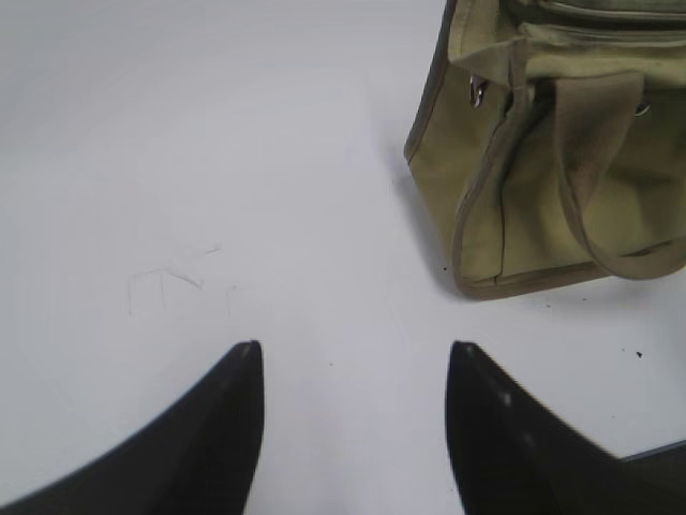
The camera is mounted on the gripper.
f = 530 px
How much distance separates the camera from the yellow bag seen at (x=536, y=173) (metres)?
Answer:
Approximately 0.327 metres
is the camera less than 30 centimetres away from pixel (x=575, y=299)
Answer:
No
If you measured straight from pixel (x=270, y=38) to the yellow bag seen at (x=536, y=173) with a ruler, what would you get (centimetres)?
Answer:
Approximately 40.0 centimetres
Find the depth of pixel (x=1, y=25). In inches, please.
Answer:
Approximately 25.8 inches
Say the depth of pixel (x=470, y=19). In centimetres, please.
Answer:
Approximately 32.2 centimetres
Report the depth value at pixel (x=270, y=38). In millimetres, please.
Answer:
Approximately 612 millimetres
